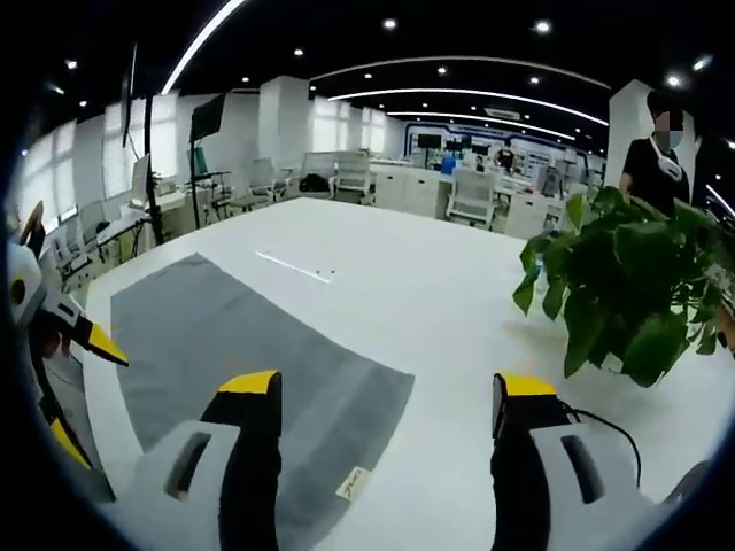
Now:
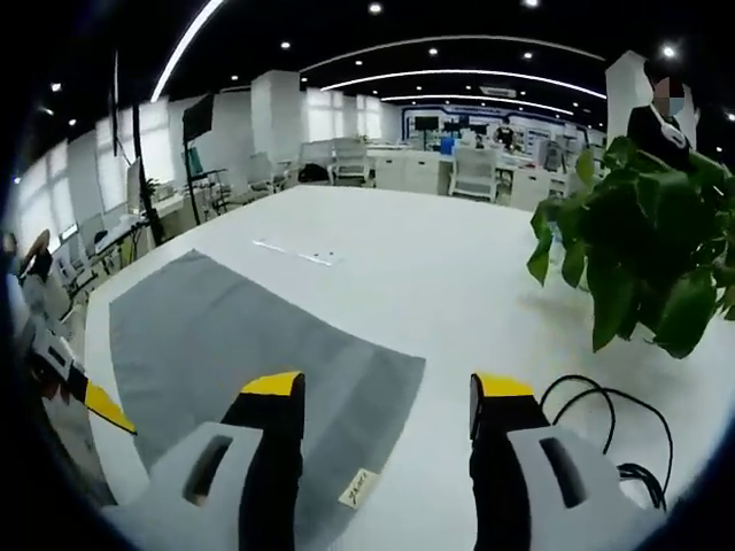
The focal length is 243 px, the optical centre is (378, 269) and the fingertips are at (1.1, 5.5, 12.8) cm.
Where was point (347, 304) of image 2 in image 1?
[347, 322]
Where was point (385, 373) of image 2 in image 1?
[379, 385]
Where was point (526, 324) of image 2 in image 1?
[509, 349]
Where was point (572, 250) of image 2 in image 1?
[554, 286]
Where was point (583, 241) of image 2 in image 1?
[566, 278]
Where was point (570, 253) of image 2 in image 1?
[552, 288]
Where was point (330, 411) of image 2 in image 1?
[329, 417]
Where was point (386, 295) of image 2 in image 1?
[382, 316]
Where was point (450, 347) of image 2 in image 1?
[438, 366]
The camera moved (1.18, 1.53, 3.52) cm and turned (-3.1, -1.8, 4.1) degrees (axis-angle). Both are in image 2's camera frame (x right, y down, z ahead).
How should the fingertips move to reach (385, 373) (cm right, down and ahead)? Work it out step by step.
In image 1: (379, 385)
Lens distortion: small
Corrected for the turn = (379, 385) rotated by (3.1, 1.8, -4.1) degrees = (394, 369)
Shift in x = 394 - 385 = 9 px, too small to triangulate
Depth ~ 24.9 cm
Right of the camera ~ 0.8 cm
Down from the camera ~ 11.4 cm
From the fingertips = (right, down, depth) - fingertips = (0.8, 11.4, 24.9) - (1.1, 5.5, 12.8) = (-0.3, 5.9, 12.1) cm
Between the fingers? no
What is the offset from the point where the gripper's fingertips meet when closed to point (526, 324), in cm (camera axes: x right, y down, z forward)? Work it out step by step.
In image 1: (509, 349)
Lens distortion: too large to triangulate
Depth ~ 29.4 cm
Right of the camera ~ 21.1 cm
Down from the camera ~ 7.8 cm
From the fingertips = (right, down, depth) - fingertips = (21.1, 7.8, 29.4) - (1.1, 5.5, 12.8) = (20.0, 2.3, 16.6) cm
Between the fingers? no
